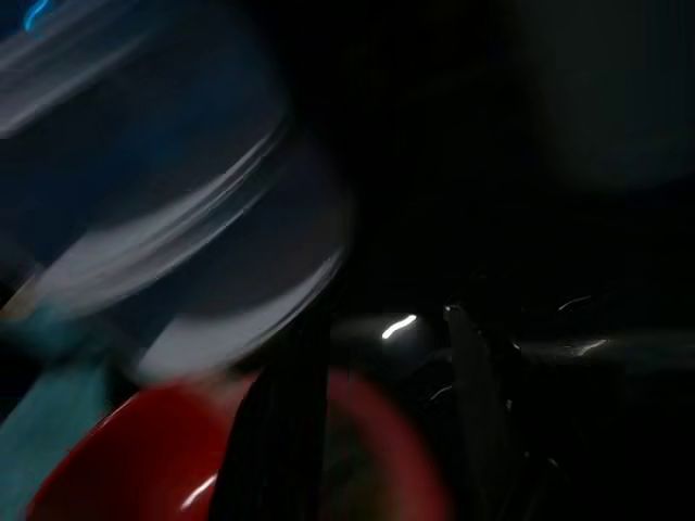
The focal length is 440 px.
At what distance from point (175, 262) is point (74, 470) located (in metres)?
0.115

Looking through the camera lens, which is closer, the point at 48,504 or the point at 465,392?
the point at 465,392

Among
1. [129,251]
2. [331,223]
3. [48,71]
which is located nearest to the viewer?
[48,71]

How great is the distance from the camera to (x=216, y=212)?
0.835 ft

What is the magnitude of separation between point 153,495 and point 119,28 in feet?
0.771

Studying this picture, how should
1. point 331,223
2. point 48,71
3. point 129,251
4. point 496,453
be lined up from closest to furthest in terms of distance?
point 496,453 < point 48,71 < point 129,251 < point 331,223

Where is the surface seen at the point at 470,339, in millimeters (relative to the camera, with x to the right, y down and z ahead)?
(25, 18, 94)

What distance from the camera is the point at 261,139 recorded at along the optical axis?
0.276m

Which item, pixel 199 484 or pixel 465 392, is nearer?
pixel 465 392

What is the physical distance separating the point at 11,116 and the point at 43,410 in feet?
1.022

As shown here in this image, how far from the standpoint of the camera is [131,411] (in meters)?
0.218

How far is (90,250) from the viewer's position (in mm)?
258

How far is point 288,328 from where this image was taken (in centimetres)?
30.3

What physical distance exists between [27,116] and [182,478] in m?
0.195

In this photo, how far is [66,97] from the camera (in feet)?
0.678

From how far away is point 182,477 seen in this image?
0.760ft

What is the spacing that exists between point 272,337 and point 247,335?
0.017 m

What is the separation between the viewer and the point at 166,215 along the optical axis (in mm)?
256

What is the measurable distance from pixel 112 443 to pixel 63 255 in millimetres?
114

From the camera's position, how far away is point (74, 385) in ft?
1.309

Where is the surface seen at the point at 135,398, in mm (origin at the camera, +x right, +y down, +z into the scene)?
(-108, 72, 217)

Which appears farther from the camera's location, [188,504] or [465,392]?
[188,504]

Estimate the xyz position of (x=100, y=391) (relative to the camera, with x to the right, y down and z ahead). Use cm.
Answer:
(-21.8, 11.8, 37.7)
